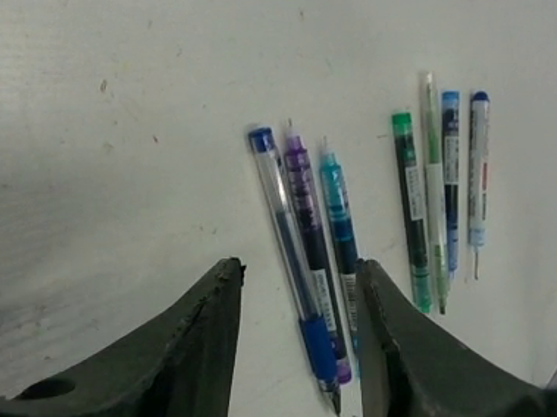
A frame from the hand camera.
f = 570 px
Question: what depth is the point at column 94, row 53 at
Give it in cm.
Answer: Looks like 17.2cm.

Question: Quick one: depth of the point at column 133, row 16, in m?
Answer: That's 0.181m.

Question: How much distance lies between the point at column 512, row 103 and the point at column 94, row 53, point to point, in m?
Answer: approx 0.362m

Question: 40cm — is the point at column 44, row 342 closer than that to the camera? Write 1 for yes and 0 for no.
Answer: 1

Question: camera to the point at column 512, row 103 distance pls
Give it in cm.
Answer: About 43.9cm from the camera.

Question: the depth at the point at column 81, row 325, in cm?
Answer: It's about 17.4cm away.

